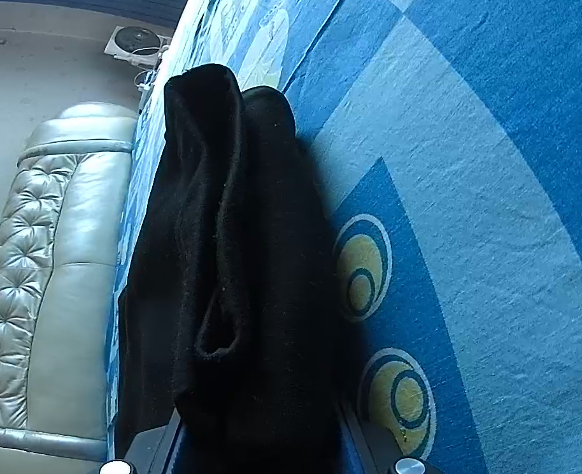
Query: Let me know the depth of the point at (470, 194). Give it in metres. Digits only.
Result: 0.093
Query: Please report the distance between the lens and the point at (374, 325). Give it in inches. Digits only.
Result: 4.6
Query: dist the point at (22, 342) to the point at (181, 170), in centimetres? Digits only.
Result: 122.8
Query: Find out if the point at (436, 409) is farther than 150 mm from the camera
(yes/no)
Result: no
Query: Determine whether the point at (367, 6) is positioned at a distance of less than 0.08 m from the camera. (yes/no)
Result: no
